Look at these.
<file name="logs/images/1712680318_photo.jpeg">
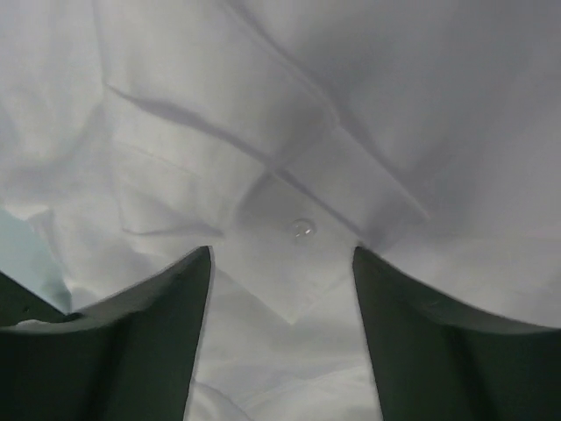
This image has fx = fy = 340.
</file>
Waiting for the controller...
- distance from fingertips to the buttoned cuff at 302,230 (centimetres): 2
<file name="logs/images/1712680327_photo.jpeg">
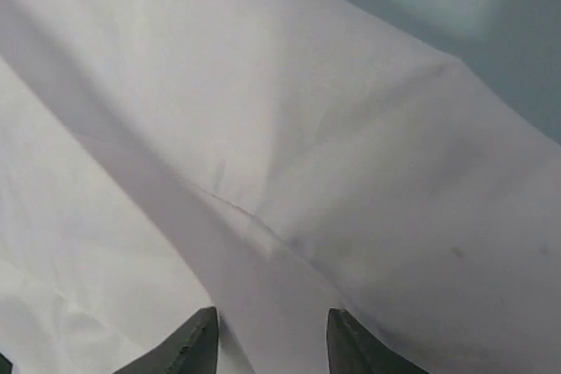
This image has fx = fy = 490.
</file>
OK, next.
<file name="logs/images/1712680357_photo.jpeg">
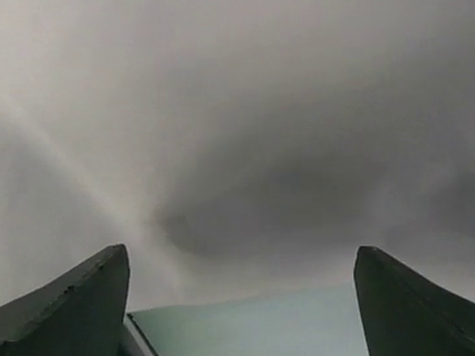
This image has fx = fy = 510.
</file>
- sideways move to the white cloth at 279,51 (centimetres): 1 to the right
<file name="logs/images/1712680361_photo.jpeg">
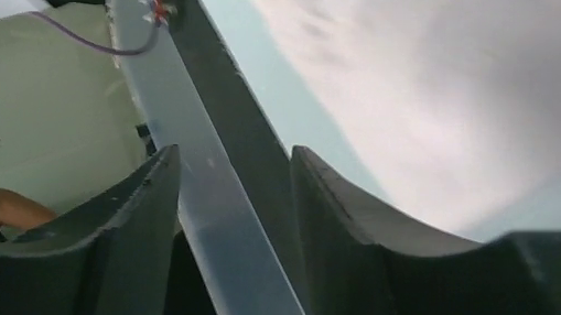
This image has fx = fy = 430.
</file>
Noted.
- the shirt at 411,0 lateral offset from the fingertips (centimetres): 7 to the right
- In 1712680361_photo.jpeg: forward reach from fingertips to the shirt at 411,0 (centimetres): 6
